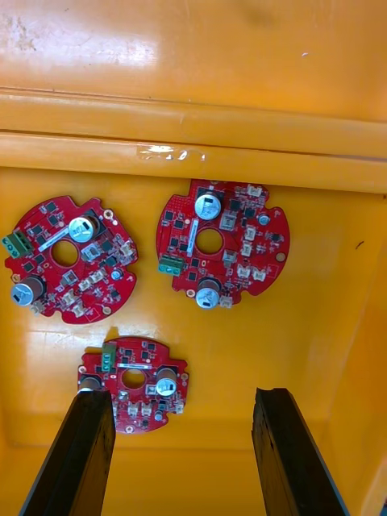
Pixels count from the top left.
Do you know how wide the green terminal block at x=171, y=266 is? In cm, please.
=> 1.7
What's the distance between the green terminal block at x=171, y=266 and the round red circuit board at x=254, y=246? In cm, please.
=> 5.8
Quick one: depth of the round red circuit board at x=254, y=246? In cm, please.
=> 21.4
